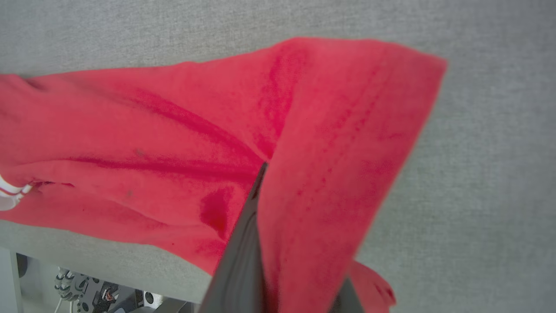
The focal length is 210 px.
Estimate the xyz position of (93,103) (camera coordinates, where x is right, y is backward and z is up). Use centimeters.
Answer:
(-13.6, -15.3, 3.8)

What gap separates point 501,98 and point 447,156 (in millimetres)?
40

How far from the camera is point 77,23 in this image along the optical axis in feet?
0.53

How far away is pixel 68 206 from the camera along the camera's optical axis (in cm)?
18.1

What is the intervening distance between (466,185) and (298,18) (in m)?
0.13

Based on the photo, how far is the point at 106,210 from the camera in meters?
0.17

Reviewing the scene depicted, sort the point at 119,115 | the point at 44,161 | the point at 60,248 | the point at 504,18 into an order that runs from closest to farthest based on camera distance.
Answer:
the point at 504,18 < the point at 119,115 < the point at 44,161 < the point at 60,248

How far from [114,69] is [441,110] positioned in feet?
0.70

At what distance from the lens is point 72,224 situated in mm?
181

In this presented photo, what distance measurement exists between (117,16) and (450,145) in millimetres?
238

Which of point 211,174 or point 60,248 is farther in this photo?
point 60,248

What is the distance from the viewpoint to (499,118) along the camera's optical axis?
107 mm

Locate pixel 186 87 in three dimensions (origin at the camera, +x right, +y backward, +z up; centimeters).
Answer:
(-5.6, -13.0, 4.1)

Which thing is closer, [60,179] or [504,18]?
[504,18]

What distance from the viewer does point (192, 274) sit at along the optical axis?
0.17 metres

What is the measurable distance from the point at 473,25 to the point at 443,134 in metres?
0.06

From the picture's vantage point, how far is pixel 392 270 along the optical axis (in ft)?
0.41

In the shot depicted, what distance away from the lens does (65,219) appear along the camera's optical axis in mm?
182

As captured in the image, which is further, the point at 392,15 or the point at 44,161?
the point at 44,161

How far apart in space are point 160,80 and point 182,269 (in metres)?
0.15

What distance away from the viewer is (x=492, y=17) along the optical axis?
10.3 centimetres

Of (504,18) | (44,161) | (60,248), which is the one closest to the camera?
(504,18)

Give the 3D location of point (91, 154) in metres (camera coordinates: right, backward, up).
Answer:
(-0.149, -0.166, 0.000)
